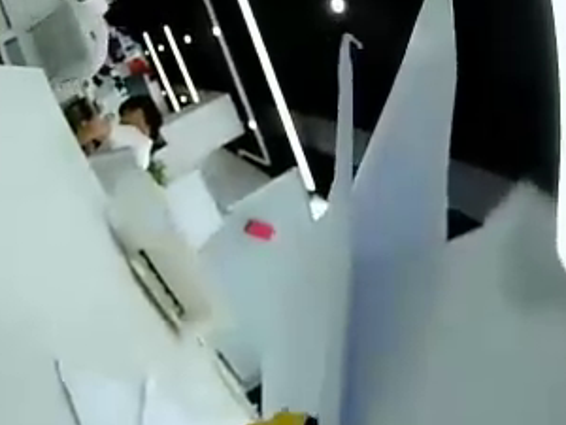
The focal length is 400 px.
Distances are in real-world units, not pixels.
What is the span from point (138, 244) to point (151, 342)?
345 mm

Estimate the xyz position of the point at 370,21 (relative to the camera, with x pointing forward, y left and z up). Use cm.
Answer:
(291.9, -68.7, 155.0)

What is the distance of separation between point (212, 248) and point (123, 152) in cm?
66.6

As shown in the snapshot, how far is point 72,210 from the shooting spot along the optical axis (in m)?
0.589

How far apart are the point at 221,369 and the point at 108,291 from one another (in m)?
0.954

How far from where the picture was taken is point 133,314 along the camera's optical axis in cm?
61.6

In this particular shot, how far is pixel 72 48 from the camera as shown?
1.910 m

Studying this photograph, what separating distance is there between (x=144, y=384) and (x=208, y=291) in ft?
1.907

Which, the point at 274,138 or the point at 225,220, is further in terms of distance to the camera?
the point at 274,138

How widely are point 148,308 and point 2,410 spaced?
636 mm

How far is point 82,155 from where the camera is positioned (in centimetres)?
96.6

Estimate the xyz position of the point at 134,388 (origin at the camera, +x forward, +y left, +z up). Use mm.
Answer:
(399, 171, -196)

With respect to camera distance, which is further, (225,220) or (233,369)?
(233,369)

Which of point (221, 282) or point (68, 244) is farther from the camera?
point (221, 282)

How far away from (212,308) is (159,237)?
26.6 centimetres

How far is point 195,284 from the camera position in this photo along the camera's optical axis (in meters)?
1.008

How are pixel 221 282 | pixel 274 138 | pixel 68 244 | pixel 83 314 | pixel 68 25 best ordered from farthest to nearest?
pixel 274 138 > pixel 68 25 > pixel 221 282 > pixel 68 244 > pixel 83 314

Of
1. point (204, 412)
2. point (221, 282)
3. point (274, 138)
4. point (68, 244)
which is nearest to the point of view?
point (68, 244)

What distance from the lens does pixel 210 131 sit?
17.654 ft

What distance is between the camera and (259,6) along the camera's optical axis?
3.914 m

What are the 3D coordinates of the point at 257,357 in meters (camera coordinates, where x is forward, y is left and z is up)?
(1.768, 0.123, -0.672)

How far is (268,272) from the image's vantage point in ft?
5.207

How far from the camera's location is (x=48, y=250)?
383 millimetres
